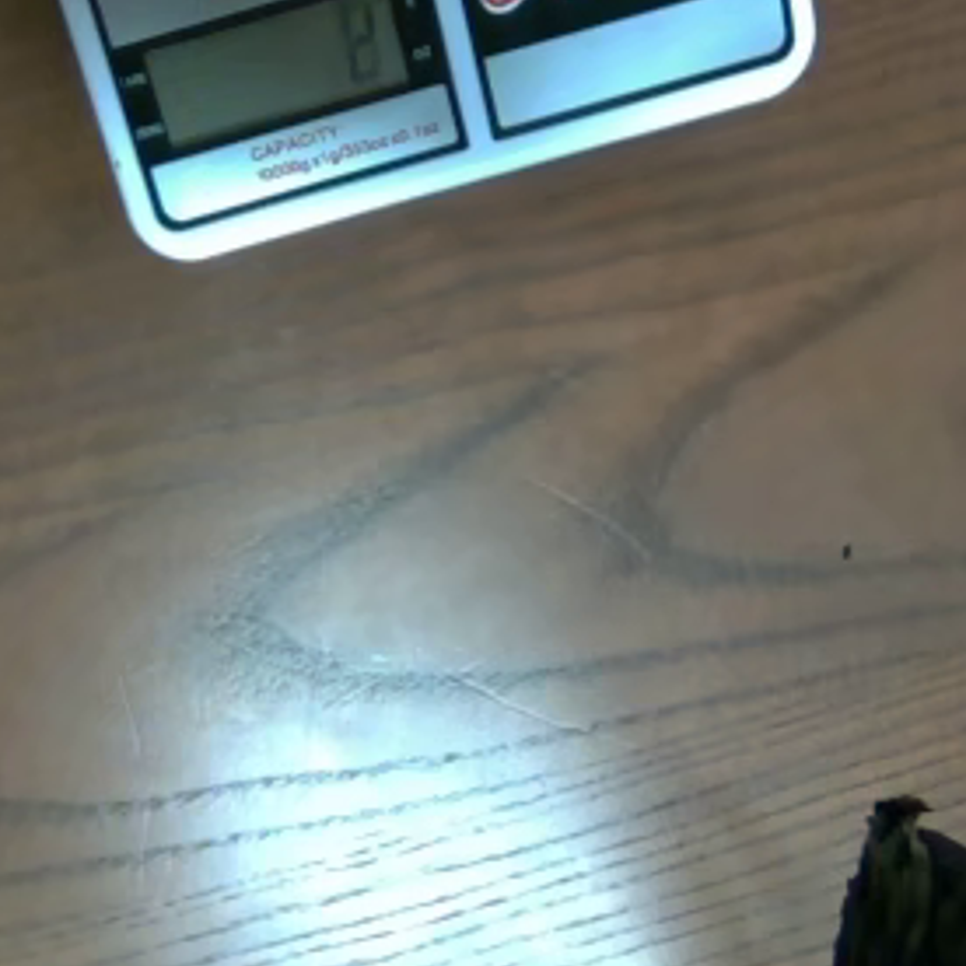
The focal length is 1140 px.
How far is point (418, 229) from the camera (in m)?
0.258
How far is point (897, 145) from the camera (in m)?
0.259
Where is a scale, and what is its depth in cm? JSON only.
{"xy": [372, 33], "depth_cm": 23.3}
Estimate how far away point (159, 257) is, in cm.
25.7
